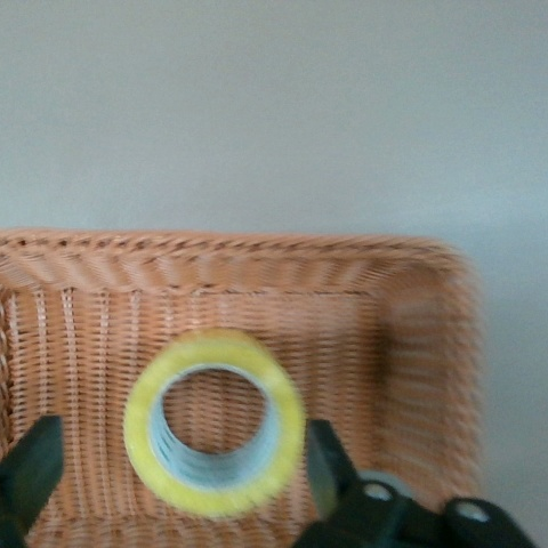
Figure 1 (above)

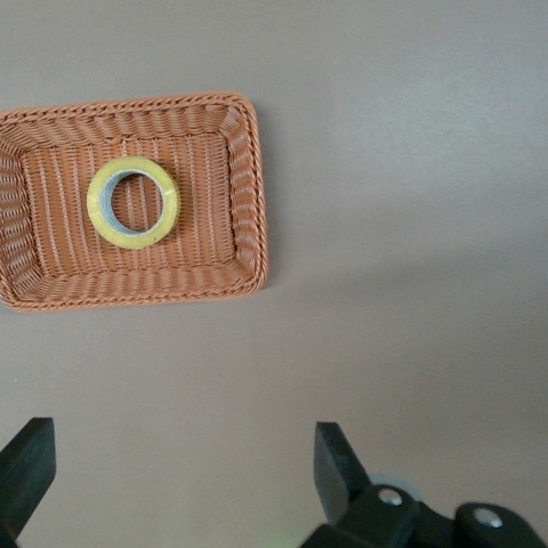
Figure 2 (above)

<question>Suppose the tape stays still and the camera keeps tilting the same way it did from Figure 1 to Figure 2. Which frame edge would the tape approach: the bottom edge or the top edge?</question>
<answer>the top edge</answer>
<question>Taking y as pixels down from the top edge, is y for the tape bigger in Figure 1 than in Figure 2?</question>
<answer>yes</answer>
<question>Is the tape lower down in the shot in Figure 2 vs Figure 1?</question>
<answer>no</answer>
